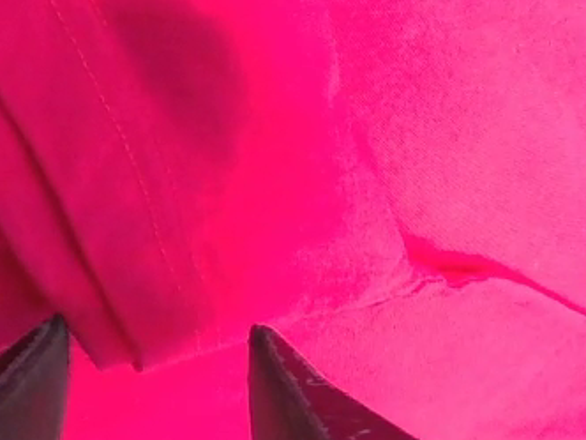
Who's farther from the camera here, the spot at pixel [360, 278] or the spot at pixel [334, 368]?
the spot at pixel [334, 368]
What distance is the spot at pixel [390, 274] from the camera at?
191 millimetres
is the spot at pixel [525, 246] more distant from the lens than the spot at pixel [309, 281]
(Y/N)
Y
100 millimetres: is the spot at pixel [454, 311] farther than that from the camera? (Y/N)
Y
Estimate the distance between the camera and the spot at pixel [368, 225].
179 millimetres
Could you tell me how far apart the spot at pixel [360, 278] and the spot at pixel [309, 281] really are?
17 millimetres
